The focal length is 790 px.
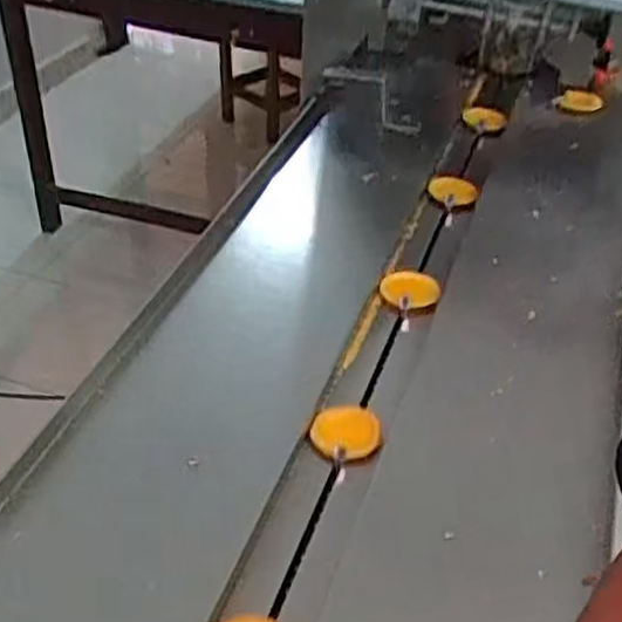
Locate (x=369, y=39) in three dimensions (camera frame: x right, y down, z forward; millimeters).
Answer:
(105, -462, 1464)

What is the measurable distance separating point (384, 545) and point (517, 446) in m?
0.180

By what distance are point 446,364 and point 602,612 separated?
0.444 metres

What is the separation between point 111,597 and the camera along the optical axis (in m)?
0.757

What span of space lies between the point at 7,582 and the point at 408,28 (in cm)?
118.6

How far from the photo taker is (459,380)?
0.829 m

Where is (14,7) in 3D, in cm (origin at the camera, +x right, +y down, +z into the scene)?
(-66.8, -67.2, 195.8)

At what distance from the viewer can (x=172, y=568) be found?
32.16 inches

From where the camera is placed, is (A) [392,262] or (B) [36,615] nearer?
(B) [36,615]

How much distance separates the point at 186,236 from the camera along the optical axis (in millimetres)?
2384

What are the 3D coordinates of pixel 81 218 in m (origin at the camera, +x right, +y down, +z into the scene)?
(-0.643, -0.247, 2.329)

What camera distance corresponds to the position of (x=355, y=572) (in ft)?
2.040

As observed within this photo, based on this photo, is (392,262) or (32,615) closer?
(32,615)

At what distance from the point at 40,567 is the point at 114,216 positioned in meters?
1.685

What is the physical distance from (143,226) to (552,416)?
1.730 meters

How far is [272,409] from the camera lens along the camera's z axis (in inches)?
56.61

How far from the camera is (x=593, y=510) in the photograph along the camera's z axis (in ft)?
2.252

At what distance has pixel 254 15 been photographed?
182.5cm

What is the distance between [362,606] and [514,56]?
4.157 ft

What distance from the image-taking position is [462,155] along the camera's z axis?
1.238m
